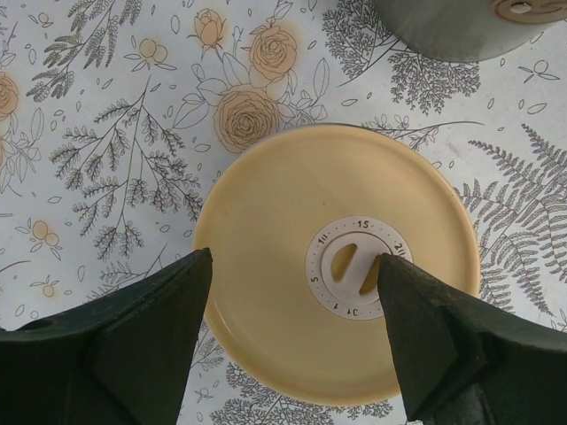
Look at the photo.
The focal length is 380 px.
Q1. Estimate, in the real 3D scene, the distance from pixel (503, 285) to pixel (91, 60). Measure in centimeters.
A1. 27.6 cm

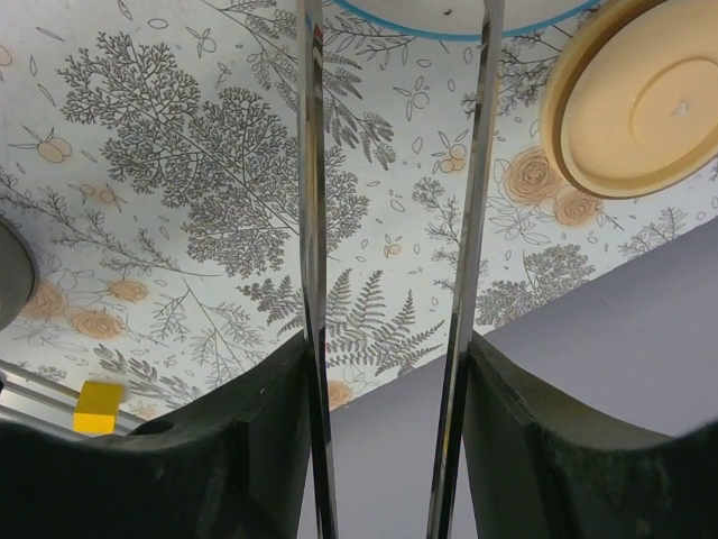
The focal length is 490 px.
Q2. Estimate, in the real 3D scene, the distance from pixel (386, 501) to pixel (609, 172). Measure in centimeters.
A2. 28.0 cm

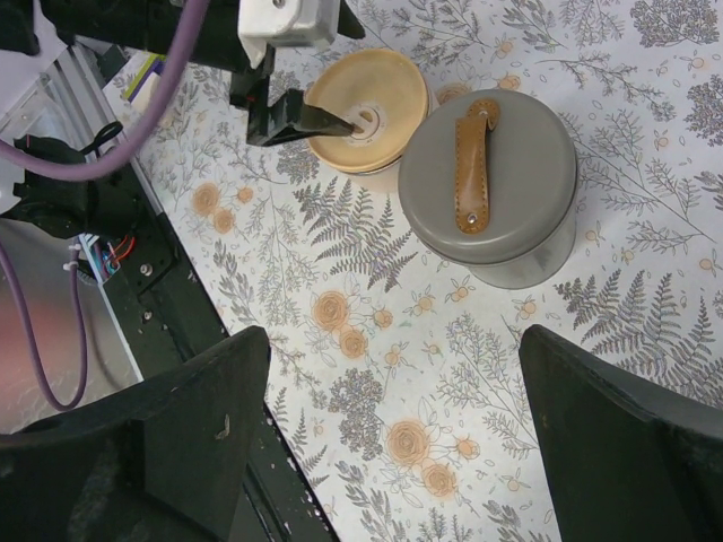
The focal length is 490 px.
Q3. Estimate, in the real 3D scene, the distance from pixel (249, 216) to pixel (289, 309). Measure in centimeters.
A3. 12.0 cm

